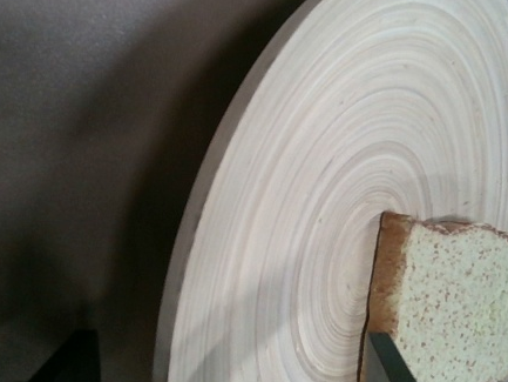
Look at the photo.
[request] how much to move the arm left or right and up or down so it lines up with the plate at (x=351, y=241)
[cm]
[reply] 5.5 cm right, 3.0 cm up
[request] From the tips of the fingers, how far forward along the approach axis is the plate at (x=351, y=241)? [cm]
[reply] approximately 6.6 cm
